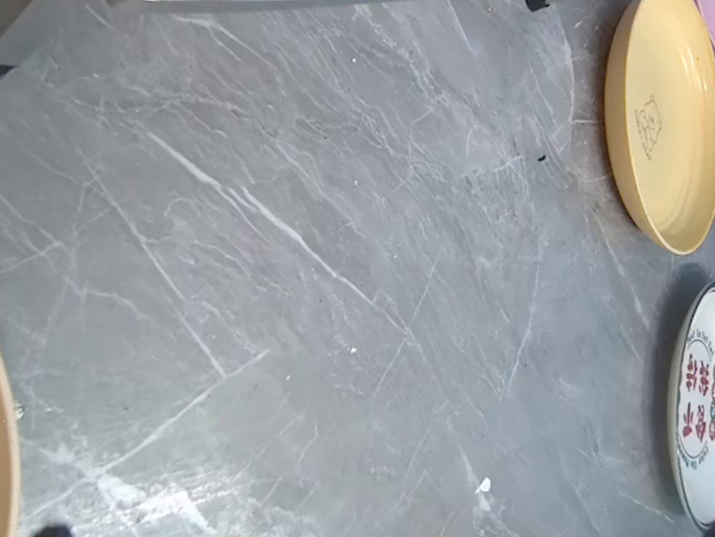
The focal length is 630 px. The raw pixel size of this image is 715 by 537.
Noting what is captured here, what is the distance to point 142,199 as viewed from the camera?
0.725 feet

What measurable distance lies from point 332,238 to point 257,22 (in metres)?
0.090

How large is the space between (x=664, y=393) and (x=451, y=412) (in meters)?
0.290

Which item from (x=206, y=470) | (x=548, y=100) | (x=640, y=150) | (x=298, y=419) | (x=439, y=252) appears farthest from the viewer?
(x=640, y=150)

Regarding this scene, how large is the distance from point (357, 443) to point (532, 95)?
0.737 feet

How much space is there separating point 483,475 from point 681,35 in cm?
38.0

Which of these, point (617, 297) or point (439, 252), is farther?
point (617, 297)

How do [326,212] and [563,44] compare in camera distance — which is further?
[563,44]

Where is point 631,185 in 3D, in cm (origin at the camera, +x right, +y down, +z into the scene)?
(19.3, -5.6, 43.1)

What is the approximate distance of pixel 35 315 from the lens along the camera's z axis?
0.662ft

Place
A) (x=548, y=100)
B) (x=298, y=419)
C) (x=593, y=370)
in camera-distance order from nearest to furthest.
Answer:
(x=298, y=419) → (x=548, y=100) → (x=593, y=370)

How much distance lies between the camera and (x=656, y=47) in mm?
486

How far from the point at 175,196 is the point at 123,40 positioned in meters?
0.052

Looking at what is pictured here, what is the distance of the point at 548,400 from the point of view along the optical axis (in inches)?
15.85

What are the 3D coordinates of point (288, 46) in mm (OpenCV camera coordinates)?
(-28, -87, 257)

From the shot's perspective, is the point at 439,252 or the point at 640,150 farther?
the point at 640,150

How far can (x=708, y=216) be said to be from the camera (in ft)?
1.712

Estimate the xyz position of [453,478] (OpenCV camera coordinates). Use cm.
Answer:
(5.1, 10.0, 34.0)

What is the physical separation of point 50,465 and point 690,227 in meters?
0.493

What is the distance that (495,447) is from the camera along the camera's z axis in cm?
36.6

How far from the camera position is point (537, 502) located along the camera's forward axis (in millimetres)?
397

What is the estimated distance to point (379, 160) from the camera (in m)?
0.296

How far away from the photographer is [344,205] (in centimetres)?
28.2
